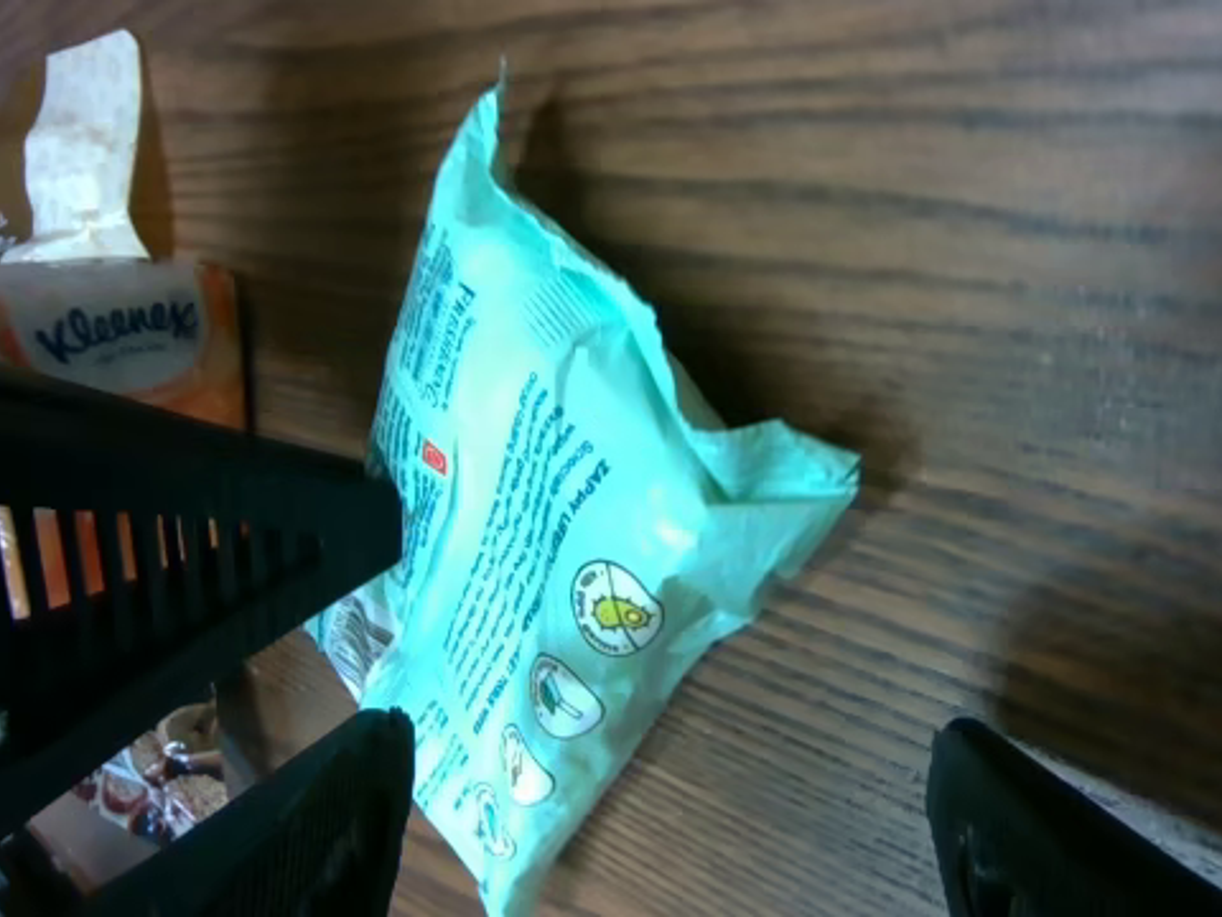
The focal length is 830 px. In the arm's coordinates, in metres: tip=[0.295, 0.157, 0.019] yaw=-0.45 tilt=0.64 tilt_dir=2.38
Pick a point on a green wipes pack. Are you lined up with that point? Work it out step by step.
Green wipes pack: at (612, 518)
Where the gripper would land if it went straight down: (794, 657)
Offset right in the image: about -0.016 m
Offset up in the image: about 0.023 m
Image right, in the arm's axes = (cos(yaw), sin(yaw)) = (cos(-0.45), sin(-0.45)) = (0.900, -0.435)
Image up, in the arm's axes = (-sin(yaw), cos(yaw)) = (0.435, 0.900)
Move = offset right * image right + offset up * image up = -0.016 * (0.900, -0.435) + 0.023 * (0.435, 0.900) = (-0.004, 0.028) m
Goal = tip + move = (0.295, 0.157) + (-0.004, 0.028) = (0.291, 0.185) m
Distance to move = sqrt((-0.004)^2 + 0.028^2) = 0.028 m
Lined up (within 0.02 m)? 0.028 >= 0.02, so no
